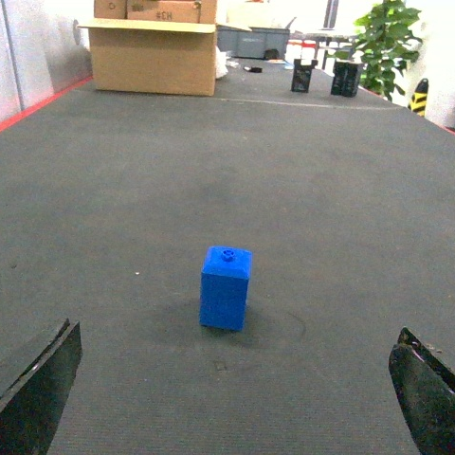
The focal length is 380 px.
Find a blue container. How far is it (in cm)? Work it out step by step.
Pixel: (227, 265)
Edge pixels: (218, 327), (229, 248)
Size in the image = sqrt((229 - 218)^2 + (327 - 248)^2) = 80 px
True size: about 8.2 cm
Distance = focal length * true size / size in the image = 380 * 8.2 / 80 = 38.9 cm
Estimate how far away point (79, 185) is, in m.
0.682
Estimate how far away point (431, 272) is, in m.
0.494
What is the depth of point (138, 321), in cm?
39.2
